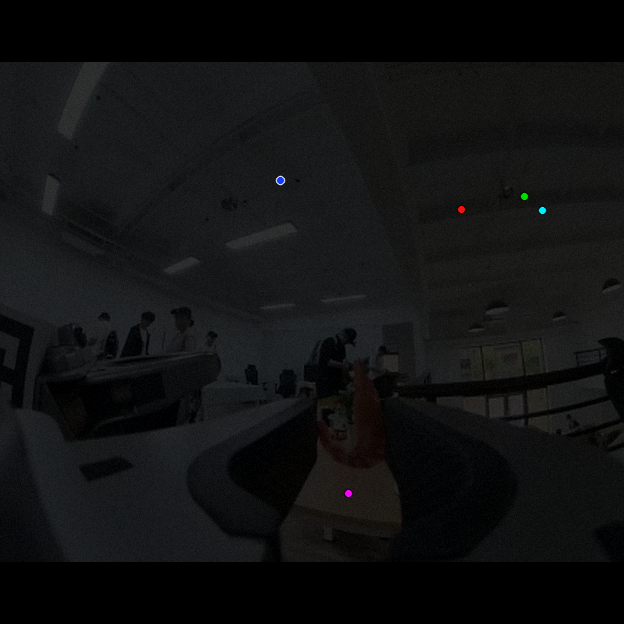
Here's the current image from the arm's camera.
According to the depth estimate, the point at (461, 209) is 10.3 feet from the camera.
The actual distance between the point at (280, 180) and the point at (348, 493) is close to 11.9 feet.
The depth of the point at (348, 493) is 1.9 feet.
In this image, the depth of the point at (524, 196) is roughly 8.1 feet.
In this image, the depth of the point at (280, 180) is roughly 10.0 feet.
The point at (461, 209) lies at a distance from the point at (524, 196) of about 4.2 feet.
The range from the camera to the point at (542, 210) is 8.4 feet.
